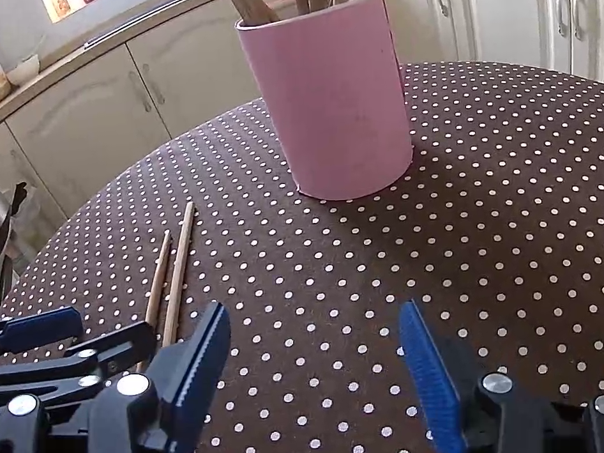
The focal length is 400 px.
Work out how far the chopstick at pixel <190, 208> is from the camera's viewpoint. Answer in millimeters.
261 mm

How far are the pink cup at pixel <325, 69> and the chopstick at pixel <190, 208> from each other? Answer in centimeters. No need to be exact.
14 cm

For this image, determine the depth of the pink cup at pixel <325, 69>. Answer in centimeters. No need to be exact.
18 cm

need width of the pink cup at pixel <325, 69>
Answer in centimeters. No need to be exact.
7 cm

